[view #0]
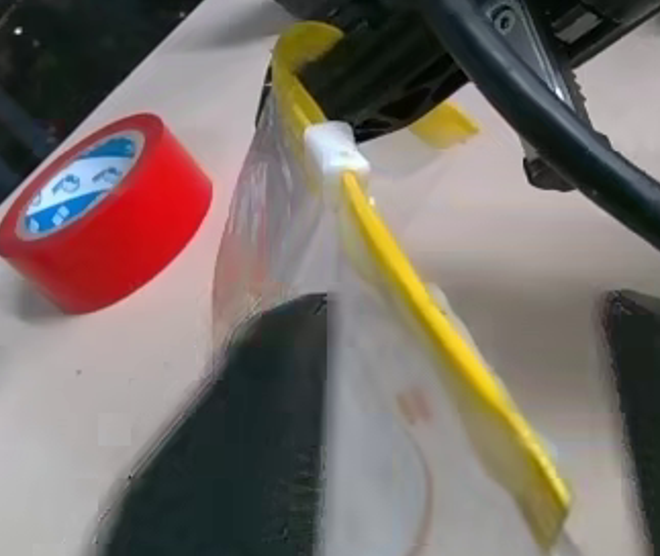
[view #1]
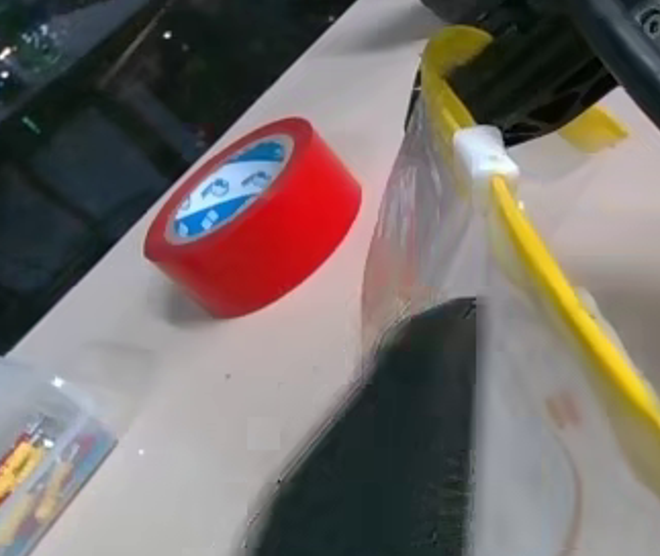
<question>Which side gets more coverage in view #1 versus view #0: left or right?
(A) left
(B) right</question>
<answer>(A)</answer>
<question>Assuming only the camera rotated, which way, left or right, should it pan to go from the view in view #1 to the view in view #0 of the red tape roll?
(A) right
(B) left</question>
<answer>(A)</answer>
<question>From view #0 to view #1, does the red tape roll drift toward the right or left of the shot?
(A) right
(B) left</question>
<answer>(A)</answer>
